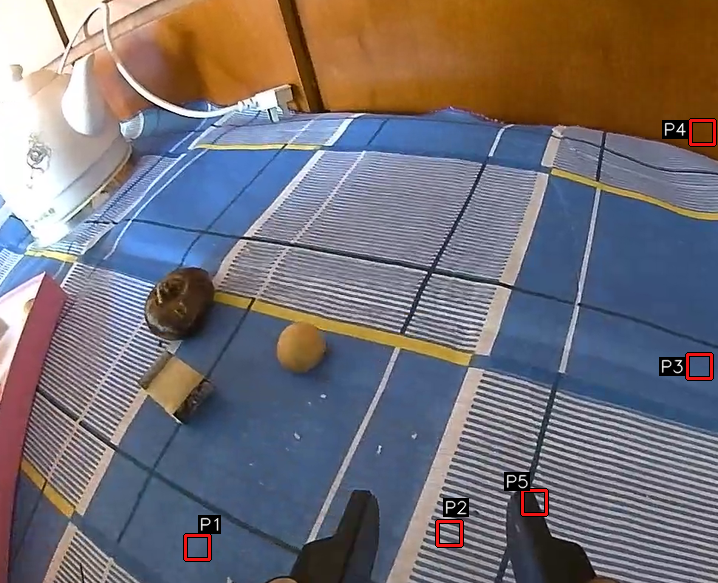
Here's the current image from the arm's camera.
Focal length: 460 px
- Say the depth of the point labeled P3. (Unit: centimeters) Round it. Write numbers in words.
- Seventeen centimetres
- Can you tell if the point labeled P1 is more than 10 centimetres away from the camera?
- Yes
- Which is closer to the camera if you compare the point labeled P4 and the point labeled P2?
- The point labeled P2
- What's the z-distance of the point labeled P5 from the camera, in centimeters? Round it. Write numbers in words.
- Ten centimetres
